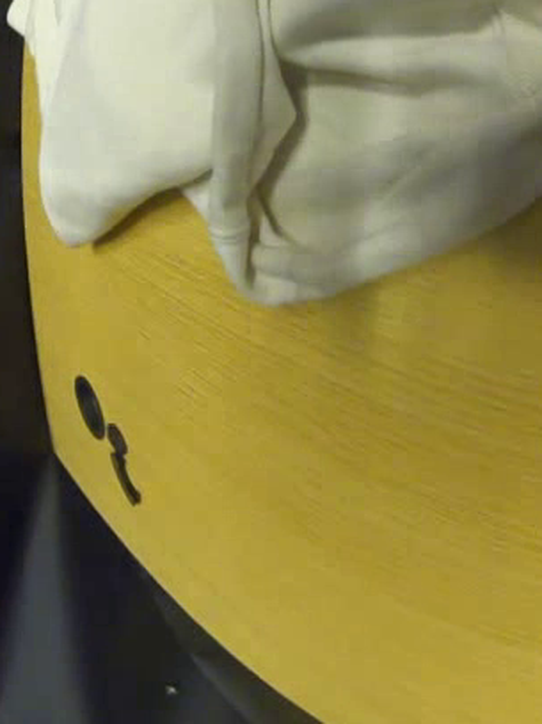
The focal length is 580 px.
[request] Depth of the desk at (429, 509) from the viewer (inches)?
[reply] 8.4 inches, roughly.
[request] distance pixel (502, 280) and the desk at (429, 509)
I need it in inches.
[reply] approx 4.0 inches
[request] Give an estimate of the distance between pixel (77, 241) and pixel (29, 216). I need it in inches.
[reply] approx 7.4 inches
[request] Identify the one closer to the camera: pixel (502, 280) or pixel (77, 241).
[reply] The nearer one is pixel (502, 280).
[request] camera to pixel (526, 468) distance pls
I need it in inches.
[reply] It's roughly 6.9 inches from the lens.
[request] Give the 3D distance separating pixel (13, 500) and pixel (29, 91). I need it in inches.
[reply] That's roughly 15.8 inches.
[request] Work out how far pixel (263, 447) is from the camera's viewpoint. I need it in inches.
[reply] 11.0 inches, roughly.
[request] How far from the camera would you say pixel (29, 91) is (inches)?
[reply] 16.0 inches.
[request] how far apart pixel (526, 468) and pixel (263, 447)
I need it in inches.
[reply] It comes to 5.6 inches.
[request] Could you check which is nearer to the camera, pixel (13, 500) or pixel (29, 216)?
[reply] Pixel (29, 216), by the look of it.
